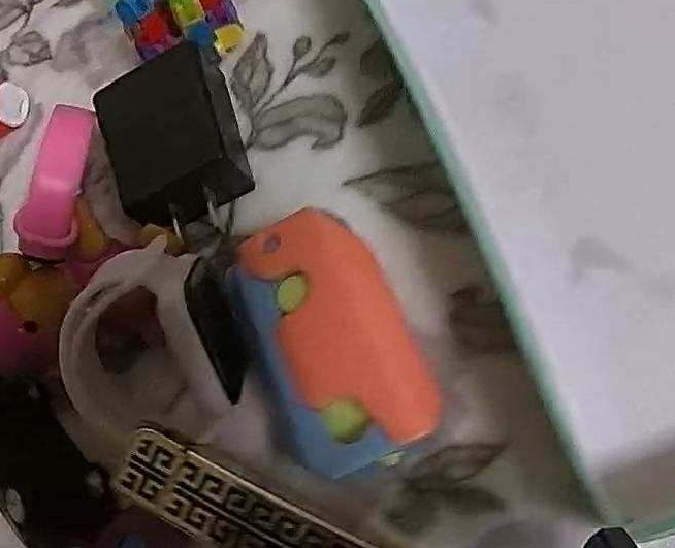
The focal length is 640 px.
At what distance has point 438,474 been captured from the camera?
155mm

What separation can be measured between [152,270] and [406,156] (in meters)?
0.084

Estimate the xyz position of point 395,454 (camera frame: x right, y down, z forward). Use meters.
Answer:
(0.014, 0.044, 0.148)

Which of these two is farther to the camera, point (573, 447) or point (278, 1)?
point (278, 1)

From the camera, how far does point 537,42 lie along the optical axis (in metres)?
0.186

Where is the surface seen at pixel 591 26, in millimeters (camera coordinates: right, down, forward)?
(80, -83, 182)

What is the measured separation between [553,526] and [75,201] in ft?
0.538

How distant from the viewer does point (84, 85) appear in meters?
0.251

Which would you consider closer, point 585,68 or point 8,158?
point 585,68

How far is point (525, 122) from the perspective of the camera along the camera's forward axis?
178 mm

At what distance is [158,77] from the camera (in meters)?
0.195

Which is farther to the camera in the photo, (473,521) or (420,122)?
(420,122)

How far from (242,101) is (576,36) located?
0.115 m

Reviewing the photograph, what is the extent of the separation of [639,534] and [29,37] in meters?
0.322

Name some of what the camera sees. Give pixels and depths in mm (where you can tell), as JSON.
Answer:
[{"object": "gold patterned bar", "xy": [258, 523], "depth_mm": 147}, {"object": "orange-and-blue case", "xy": [347, 350], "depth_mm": 153}, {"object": "black toy car", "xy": [29, 468], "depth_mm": 168}, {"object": "black adapter", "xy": [169, 139], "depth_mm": 188}, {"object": "teal-rimmed tray", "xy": [443, 128]}]

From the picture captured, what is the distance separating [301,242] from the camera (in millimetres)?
166

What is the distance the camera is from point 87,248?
0.186 meters

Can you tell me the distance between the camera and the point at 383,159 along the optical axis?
191 mm
